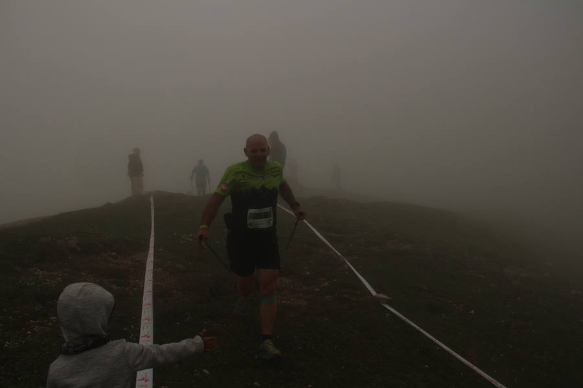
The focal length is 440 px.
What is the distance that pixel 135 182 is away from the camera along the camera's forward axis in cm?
1923

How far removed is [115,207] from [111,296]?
35.2 ft

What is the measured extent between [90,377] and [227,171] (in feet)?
9.72

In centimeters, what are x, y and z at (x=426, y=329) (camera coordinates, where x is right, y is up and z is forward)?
(184, -185, 598)

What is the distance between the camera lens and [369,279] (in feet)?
26.5

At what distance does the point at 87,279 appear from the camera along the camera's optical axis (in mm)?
6359

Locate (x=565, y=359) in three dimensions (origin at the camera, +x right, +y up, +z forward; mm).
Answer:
(3602, -2181, 5773)

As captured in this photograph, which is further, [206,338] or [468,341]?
[468,341]

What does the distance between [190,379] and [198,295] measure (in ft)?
7.99

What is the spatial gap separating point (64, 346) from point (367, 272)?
6738mm

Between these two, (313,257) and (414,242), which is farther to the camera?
(414,242)

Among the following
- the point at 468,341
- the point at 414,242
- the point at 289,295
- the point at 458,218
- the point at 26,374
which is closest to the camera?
the point at 26,374

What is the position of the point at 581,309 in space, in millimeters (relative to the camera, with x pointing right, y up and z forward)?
(5845, -2332, 8867)

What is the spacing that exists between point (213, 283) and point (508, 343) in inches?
170

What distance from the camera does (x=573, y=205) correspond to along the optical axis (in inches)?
2152

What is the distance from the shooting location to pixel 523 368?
5.26 meters

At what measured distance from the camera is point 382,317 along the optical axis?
613 centimetres

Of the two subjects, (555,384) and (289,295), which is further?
(289,295)

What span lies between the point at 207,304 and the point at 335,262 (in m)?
3.48

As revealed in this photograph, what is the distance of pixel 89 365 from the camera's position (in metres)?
2.43

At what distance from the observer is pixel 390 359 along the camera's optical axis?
16.1 feet

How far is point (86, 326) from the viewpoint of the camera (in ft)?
7.86

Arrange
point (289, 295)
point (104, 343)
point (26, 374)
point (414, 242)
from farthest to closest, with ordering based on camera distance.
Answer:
point (414, 242) → point (289, 295) → point (26, 374) → point (104, 343)
